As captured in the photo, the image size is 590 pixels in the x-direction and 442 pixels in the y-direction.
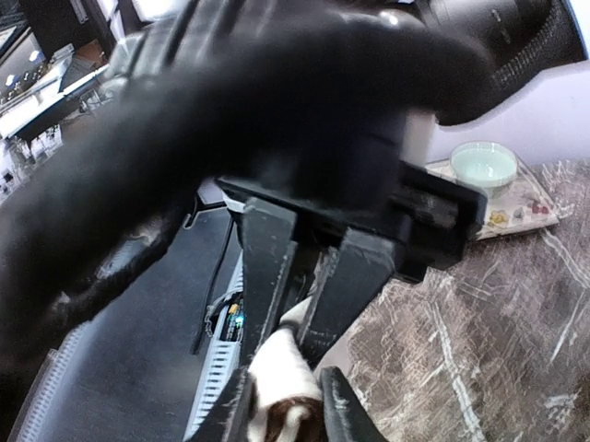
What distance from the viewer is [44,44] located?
20.47 inches

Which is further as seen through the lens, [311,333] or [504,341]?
[504,341]

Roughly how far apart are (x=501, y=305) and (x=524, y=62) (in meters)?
0.346

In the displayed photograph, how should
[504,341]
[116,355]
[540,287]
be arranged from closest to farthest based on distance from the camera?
[504,341] < [540,287] < [116,355]

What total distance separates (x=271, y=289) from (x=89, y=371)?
53.9 cm

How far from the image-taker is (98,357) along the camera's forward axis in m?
0.460

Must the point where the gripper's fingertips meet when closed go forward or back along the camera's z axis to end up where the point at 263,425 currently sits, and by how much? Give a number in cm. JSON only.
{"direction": "back", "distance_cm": 2.6}

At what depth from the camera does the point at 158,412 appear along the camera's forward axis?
0.357 metres

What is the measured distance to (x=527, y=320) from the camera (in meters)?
0.297

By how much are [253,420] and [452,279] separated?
397 millimetres

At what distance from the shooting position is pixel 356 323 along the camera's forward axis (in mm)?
389

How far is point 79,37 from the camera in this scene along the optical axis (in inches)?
20.88

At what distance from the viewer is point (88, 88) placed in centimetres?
63.4

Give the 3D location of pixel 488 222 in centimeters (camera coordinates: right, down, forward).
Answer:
(31.1, 0.1, 41.9)

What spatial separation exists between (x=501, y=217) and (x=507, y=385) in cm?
26.4

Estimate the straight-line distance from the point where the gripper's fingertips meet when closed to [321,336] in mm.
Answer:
19

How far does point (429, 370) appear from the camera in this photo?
308 mm

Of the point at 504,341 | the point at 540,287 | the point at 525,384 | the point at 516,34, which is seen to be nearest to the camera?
the point at 516,34

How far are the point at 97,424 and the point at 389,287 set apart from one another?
0.489m

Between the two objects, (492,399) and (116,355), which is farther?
(116,355)

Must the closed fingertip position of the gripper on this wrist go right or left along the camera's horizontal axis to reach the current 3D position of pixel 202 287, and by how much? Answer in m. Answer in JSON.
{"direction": "left", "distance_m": 0.145}

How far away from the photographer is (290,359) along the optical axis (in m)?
0.088

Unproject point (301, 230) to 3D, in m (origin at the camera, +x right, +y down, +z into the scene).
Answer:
(0.005, 0.003, 0.107)

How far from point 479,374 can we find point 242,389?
33.0cm

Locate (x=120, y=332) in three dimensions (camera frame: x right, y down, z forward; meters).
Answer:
(-0.301, 0.202, 0.495)

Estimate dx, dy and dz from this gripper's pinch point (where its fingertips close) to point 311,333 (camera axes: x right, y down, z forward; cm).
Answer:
(0.8, -1.6, 0.3)

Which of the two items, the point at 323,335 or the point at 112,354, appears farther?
the point at 112,354
